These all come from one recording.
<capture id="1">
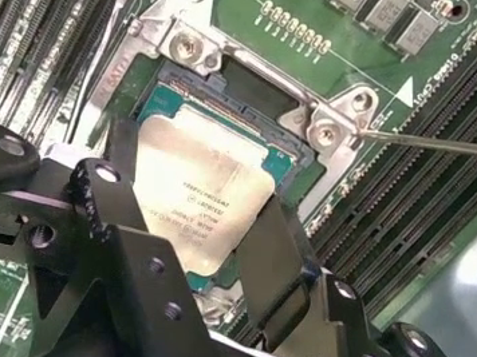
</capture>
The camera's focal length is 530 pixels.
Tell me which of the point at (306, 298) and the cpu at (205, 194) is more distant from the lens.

The cpu at (205, 194)

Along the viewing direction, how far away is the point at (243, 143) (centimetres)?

15.1 cm

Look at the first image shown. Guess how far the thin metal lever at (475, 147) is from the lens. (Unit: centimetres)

12.4 cm

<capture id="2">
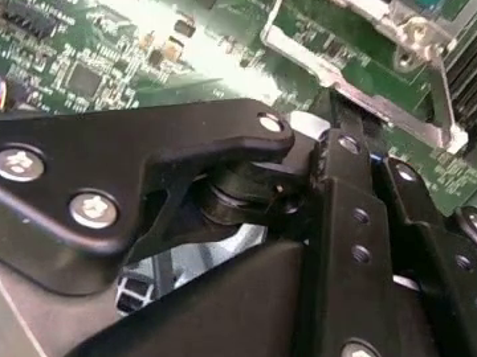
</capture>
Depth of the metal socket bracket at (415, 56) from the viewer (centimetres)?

19.1 cm

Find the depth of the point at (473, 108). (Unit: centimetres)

19.6 cm

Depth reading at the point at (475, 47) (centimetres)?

18.5 cm

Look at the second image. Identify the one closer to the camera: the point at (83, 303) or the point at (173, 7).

The point at (83, 303)

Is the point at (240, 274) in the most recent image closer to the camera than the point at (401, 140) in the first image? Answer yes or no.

Yes

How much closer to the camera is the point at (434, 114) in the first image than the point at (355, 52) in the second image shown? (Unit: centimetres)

3.3 cm

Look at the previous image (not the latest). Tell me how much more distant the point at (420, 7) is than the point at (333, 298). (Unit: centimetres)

3.7 cm

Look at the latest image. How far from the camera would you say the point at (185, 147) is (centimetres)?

9.4 cm

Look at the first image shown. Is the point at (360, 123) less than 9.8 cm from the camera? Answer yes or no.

No

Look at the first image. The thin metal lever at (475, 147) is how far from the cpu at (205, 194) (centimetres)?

6.7 cm

